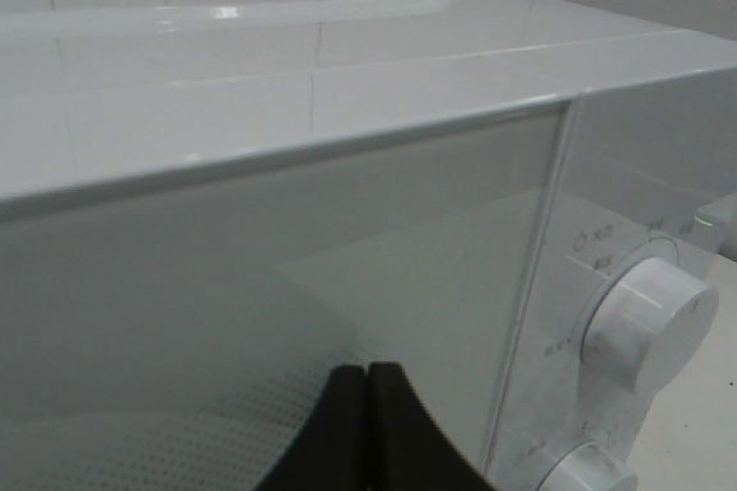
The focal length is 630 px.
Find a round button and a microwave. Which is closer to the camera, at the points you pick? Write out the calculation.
Round button: at (649, 325), depth ≈ 16.9 cm
Microwave: at (224, 204), depth ≈ 9.4 cm
Depths: 9.4 < 16.9
Closer: microwave
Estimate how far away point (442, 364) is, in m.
0.148
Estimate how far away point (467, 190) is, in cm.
12.4
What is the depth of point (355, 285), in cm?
11.8
